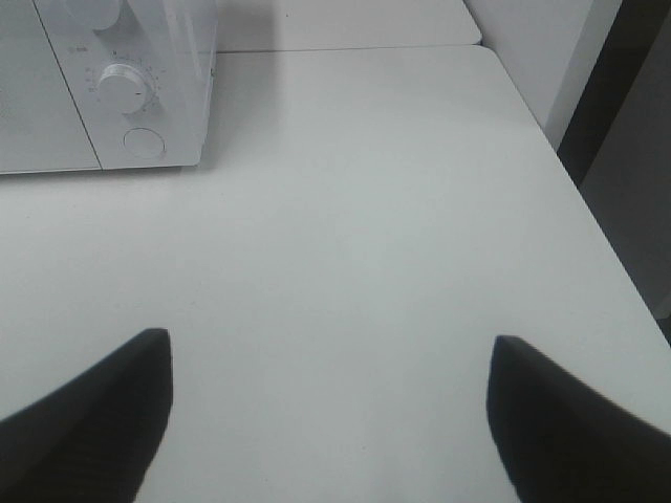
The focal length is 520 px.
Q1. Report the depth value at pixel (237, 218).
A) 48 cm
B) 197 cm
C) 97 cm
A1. A

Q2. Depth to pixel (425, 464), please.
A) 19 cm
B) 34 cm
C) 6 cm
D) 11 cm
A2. B

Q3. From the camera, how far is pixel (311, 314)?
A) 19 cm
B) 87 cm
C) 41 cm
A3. C

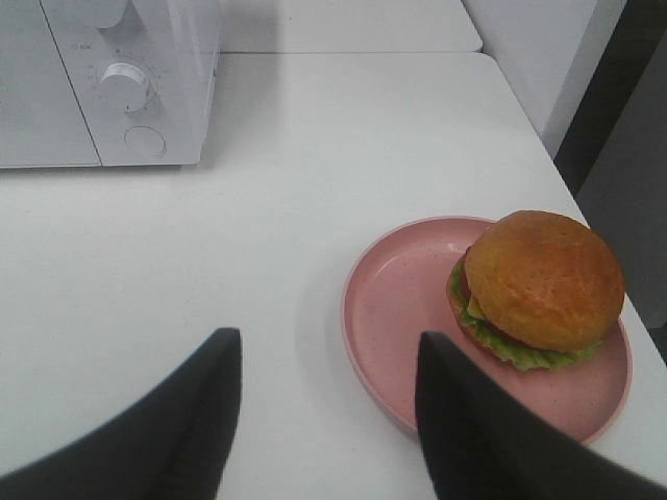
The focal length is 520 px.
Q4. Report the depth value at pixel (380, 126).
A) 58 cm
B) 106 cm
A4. A

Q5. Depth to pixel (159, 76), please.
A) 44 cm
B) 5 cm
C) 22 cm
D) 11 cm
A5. A

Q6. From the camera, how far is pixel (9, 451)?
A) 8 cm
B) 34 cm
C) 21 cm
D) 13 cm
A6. B

